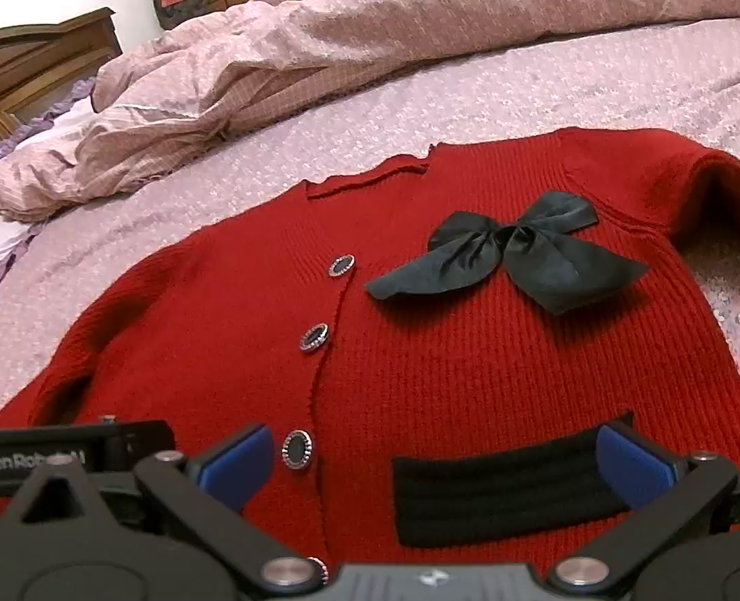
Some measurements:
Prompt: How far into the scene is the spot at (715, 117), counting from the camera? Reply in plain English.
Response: Close to 36.2 cm.

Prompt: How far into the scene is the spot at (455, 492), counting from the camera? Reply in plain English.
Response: Close to 21.9 cm.

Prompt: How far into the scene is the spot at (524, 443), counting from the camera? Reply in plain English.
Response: Close to 21.7 cm.

